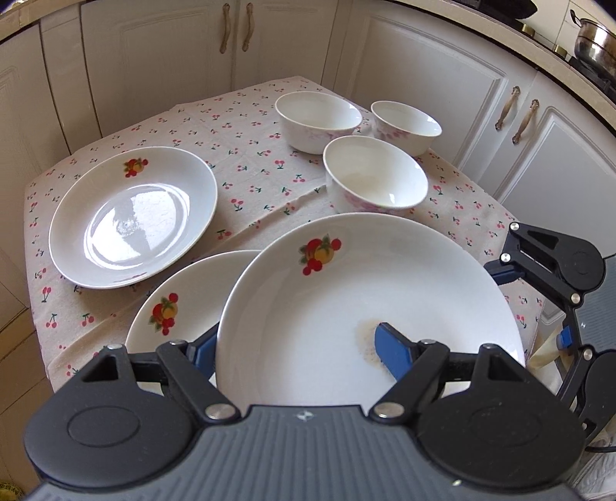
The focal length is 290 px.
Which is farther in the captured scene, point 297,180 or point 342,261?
point 297,180

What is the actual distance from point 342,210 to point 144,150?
22.9 centimetres

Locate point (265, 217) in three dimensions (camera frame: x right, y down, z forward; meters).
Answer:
(-0.037, -0.040, 0.269)

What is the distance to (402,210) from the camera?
0.789ft

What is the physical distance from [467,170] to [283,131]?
635 mm

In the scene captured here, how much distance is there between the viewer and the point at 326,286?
16.7cm

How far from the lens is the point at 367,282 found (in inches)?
6.78

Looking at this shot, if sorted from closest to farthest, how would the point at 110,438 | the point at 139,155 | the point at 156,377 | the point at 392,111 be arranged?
1. the point at 110,438
2. the point at 156,377
3. the point at 139,155
4. the point at 392,111

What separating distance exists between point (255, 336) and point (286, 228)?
0.491 feet

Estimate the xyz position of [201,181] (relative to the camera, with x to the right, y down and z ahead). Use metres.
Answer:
(-0.103, -0.077, 0.265)

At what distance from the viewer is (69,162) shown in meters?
0.289

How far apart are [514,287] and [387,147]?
0.223m

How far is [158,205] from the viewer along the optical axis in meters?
0.266

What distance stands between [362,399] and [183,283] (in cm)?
14.4

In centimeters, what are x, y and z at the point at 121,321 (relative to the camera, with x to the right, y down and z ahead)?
(-14.8, 5.1, 19.4)

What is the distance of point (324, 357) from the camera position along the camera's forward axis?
0.147 meters

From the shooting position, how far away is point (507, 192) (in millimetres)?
636

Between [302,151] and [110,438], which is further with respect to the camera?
[302,151]

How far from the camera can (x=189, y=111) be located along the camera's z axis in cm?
37.8

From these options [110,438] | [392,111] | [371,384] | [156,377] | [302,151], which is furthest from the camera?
[392,111]

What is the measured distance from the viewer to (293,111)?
13.84 inches
